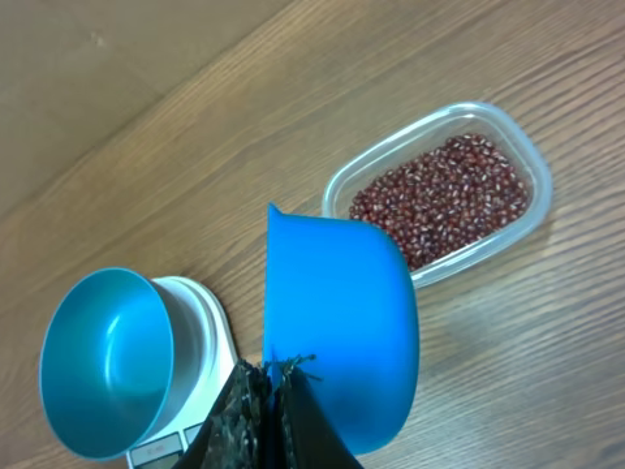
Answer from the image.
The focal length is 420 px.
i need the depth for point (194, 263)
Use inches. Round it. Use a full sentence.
In camera coordinates, point (194, 263) has a depth of 19 in.
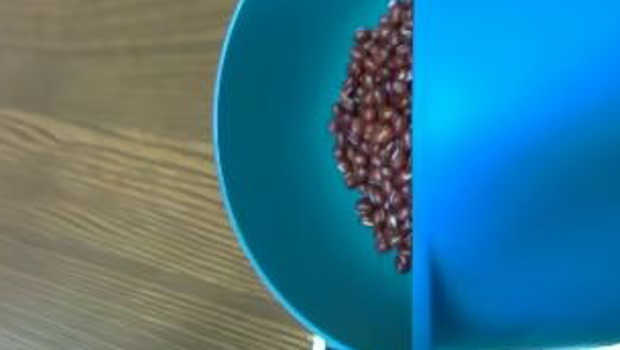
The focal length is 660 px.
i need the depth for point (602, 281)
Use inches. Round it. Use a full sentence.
In camera coordinates, point (602, 281) has a depth of 4 in.
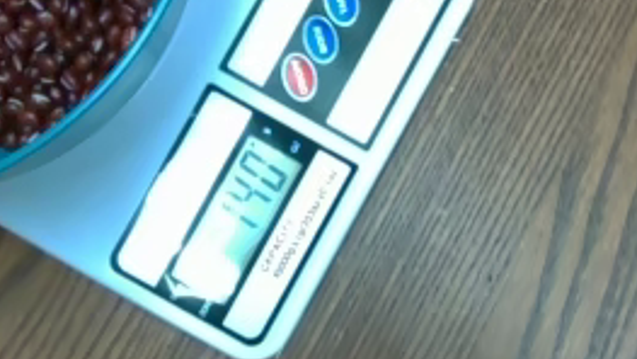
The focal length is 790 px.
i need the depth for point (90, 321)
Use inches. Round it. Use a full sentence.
In camera coordinates, point (90, 321) has a depth of 10 in.
